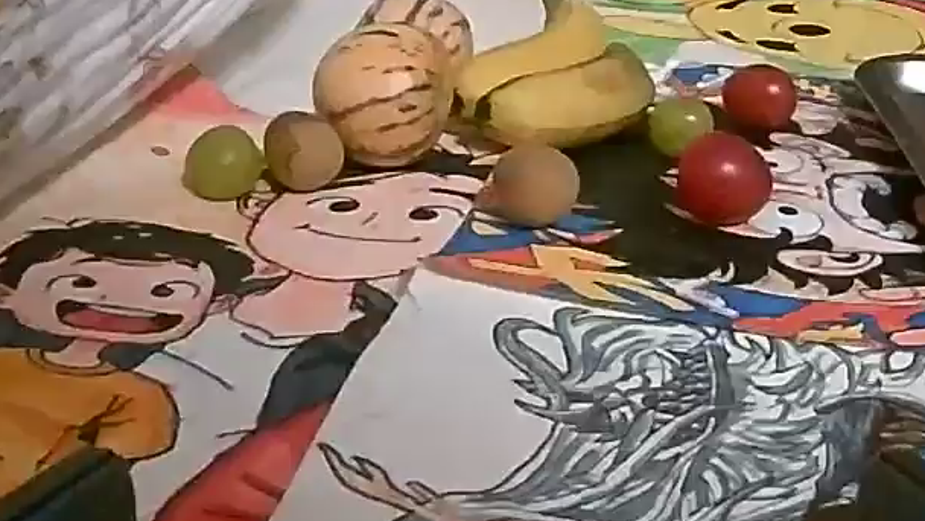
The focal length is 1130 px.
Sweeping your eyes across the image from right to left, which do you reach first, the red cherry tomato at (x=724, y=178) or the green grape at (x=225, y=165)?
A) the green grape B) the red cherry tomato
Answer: B)
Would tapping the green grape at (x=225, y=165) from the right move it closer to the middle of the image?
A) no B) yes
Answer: A)
